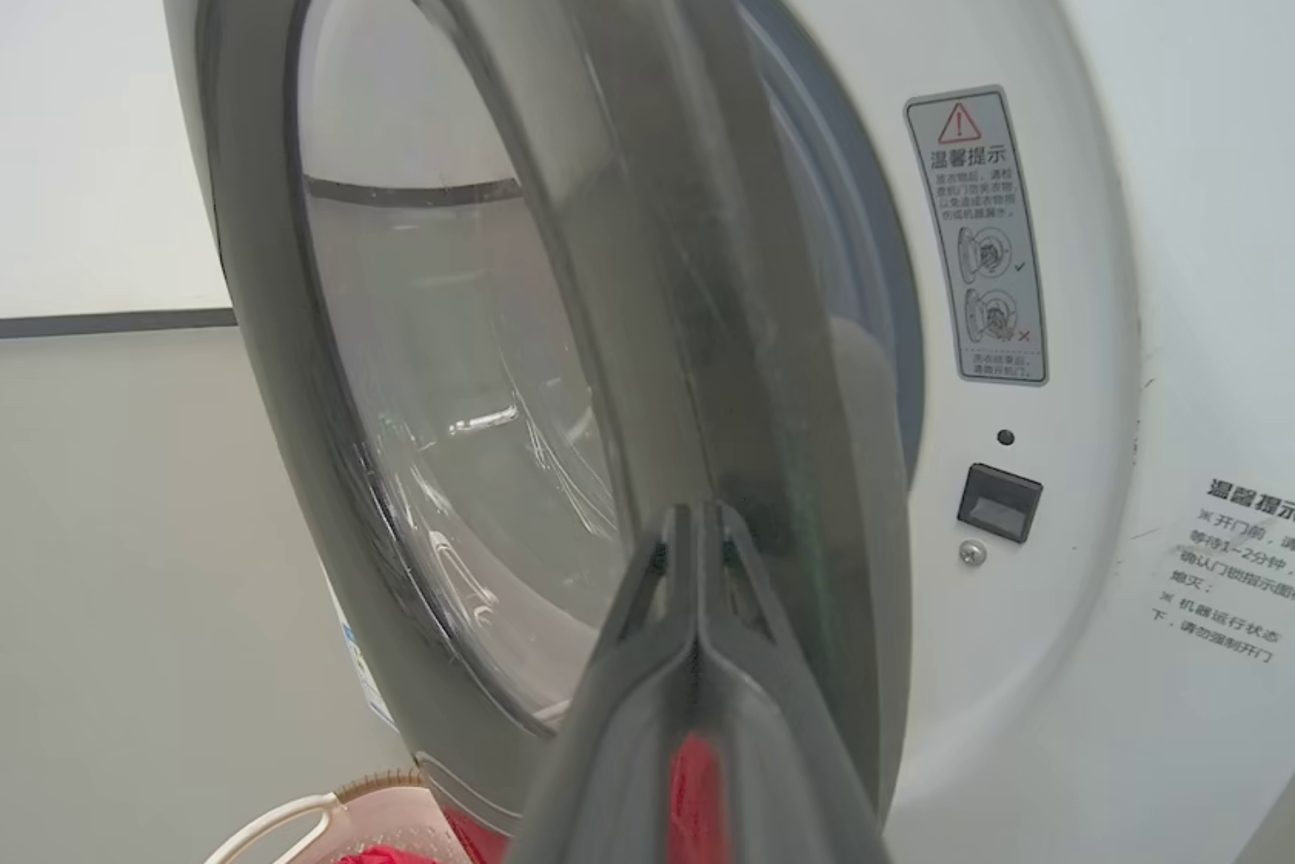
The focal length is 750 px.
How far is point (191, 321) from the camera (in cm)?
150.4
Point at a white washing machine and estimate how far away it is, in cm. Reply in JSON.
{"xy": [997, 210], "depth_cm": 18.7}
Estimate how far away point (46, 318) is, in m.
1.451
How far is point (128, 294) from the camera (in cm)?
145.1
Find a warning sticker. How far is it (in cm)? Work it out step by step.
Location: (961, 130)
Opposite edges: (943, 248), (1030, 230)
Size in the image = sqrt((1030 - 943)^2 + (248 - 230)^2) = 89 px
Physical size ≈ 2.1 cm
Depth = focal length * physical size / size in the image = 750 * 2.1 / 89 = 17.7 cm
